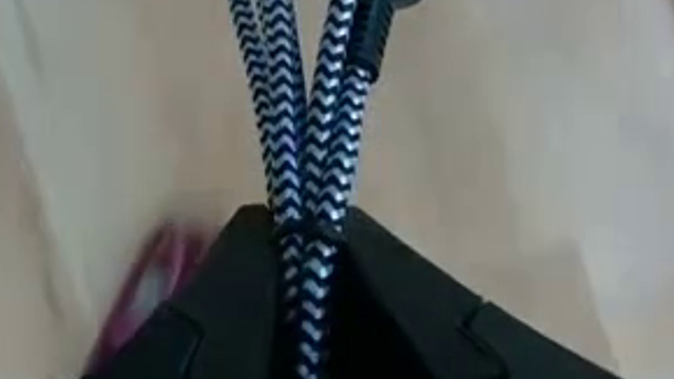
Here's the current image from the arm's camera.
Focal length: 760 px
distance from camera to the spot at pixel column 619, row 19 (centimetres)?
~21 centimetres
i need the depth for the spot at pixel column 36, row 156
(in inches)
~8 inches
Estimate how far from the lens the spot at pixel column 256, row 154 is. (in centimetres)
~21 centimetres
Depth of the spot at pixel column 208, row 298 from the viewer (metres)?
~0.08 metres
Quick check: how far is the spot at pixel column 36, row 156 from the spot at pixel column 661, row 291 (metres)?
~0.17 metres
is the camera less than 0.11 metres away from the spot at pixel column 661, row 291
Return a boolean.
false
